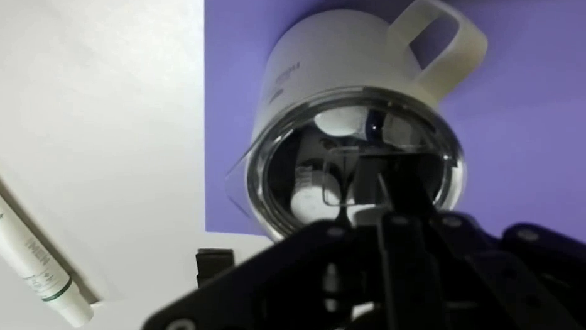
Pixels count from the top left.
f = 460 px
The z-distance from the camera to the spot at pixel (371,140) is 0.179m.
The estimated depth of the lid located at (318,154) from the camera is 0.189m.
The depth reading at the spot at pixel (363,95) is 0.157m.
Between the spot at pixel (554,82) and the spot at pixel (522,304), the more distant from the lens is the spot at pixel (554,82).
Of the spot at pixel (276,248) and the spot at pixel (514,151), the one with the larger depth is the spot at pixel (514,151).
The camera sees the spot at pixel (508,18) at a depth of 0.236m.
